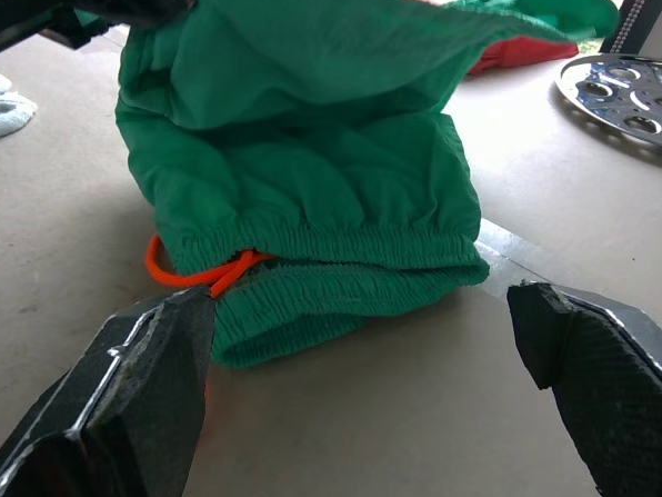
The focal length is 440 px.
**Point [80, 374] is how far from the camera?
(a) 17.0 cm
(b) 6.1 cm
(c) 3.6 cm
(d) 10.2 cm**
b

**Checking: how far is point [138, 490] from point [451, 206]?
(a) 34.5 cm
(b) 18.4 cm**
b

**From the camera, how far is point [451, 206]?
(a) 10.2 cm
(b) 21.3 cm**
b

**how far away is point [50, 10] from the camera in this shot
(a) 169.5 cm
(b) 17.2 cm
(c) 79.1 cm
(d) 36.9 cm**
b

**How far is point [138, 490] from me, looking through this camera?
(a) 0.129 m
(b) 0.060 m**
b

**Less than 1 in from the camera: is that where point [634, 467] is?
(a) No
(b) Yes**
a

